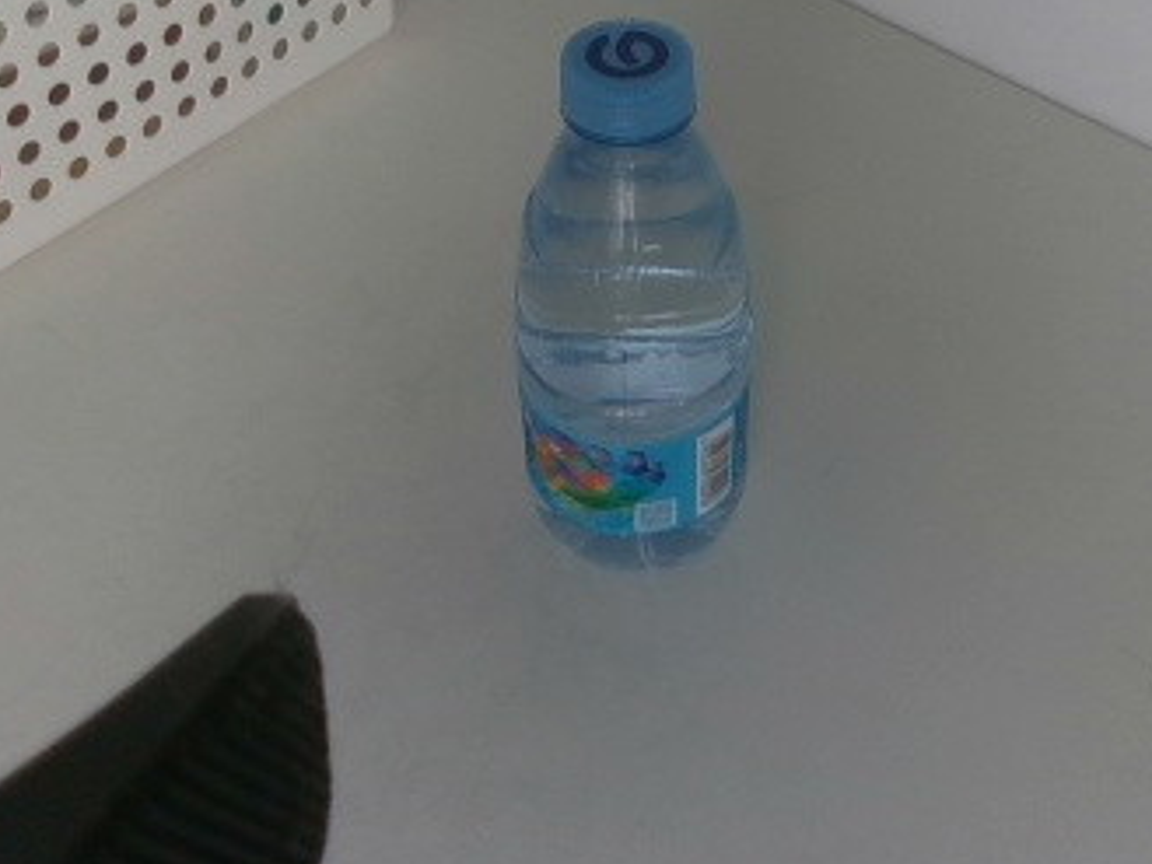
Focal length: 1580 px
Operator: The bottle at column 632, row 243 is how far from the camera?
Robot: The depth is 38.5 cm.
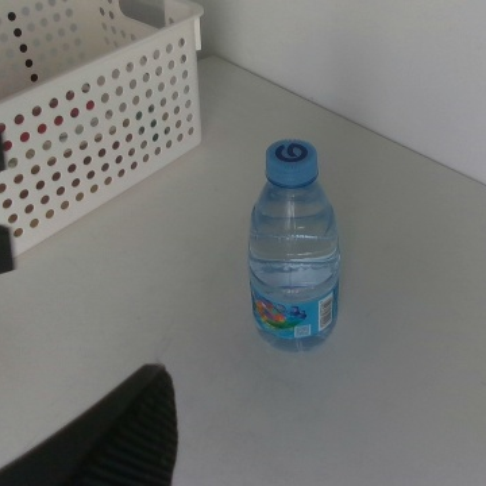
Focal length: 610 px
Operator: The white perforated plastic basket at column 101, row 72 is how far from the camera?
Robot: The depth is 51.6 cm.
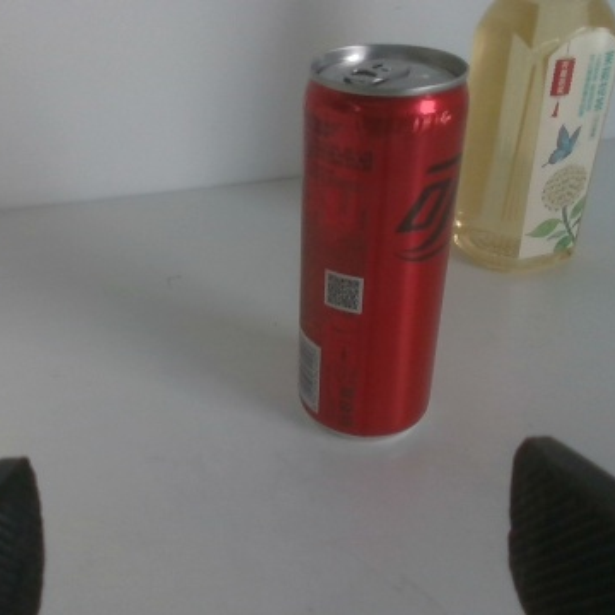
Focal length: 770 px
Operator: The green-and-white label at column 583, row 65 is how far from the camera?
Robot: The depth is 37.8 cm.
